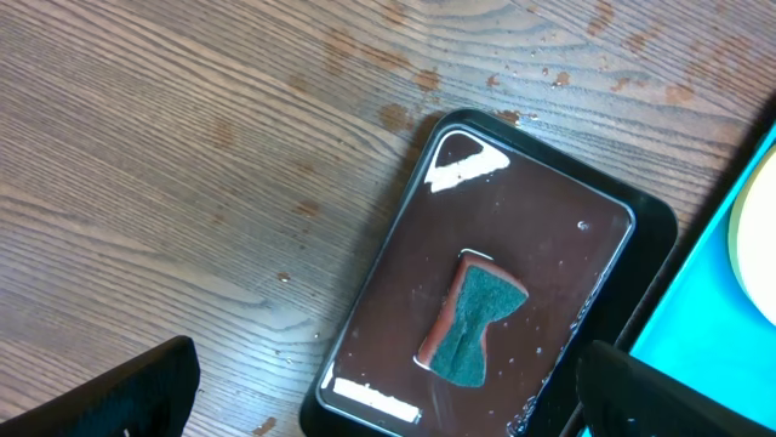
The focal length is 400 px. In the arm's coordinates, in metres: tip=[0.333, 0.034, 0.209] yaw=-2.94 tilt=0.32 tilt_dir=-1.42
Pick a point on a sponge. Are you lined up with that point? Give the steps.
Sponge: pixel (477, 322)
Where the gripper would land: (383, 224)
Offset right in the picture ≈ 0.070 m
Offset up in the picture ≈ -0.068 m
Picture right, in the arm's axes = (cos(yaw), sin(yaw)) = (cos(-2.94), sin(-2.94)) = (-0.980, -0.200)
Picture up, in the arm's axes = (-sin(yaw), cos(yaw)) = (0.200, -0.980)
Move = offset right × picture right + offset up × picture up = 0.070 × (-0.980, -0.200) + (-0.068) × (0.200, -0.980) = (-0.082, 0.053) m
New position = tip + move = (0.333, 0.034) + (-0.082, 0.053) = (0.251, 0.087) m
Distance to move = √((-0.082)² + 0.053²) = 0.098 m
Lined up (within 0.02 m)? 0.098 ≥ 0.02, so no
